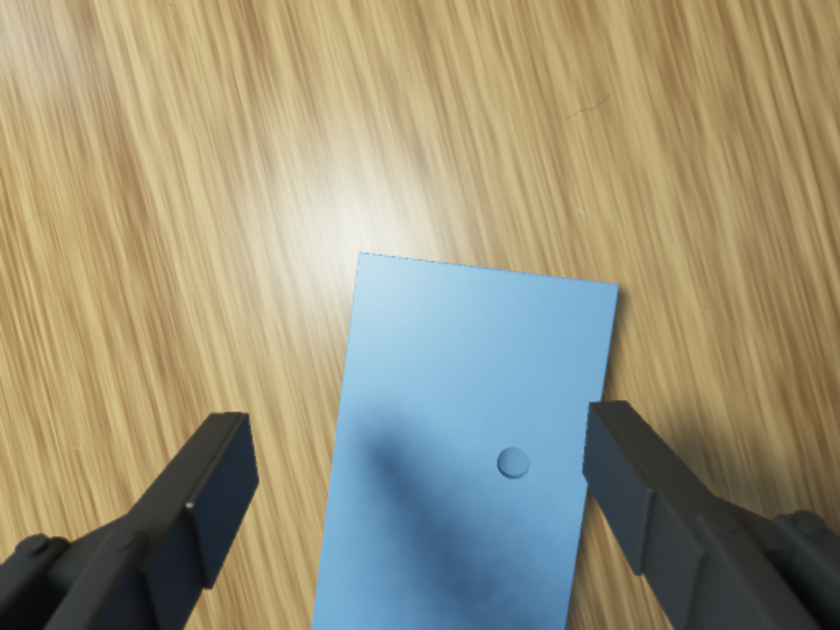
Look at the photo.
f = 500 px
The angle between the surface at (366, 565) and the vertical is 90 degrees.
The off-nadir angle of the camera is 10 degrees.
